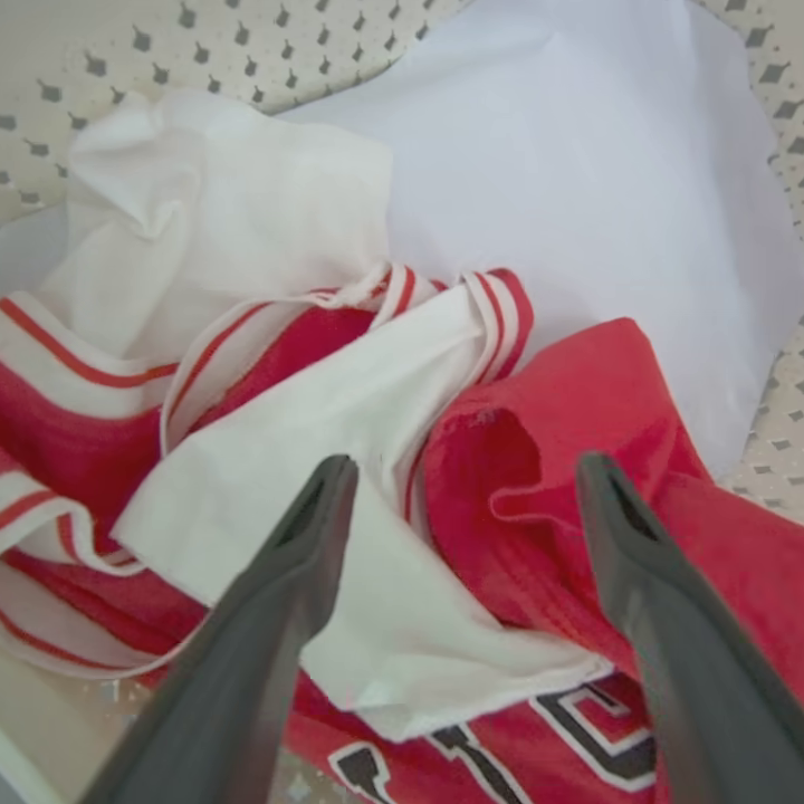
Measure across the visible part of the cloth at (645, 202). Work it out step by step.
True size ≈ 17.6 cm
Opposite edges: (416, 44), (803, 311)
Size in pixels = √((803 − 416)² + (311 − 44)²) = 470 px
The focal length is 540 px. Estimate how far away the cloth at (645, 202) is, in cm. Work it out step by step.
Depth = focal length × true size / size in pixels = 540 × 17.6 / 470 = 20.2 cm
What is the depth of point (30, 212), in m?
0.152
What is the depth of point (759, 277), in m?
0.211
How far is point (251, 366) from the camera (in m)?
0.159
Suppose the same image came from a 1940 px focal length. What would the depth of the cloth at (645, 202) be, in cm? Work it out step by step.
Depth = focal length × true size / size in pixels = 1940 × 17.6 / 470 = 72.6 cm
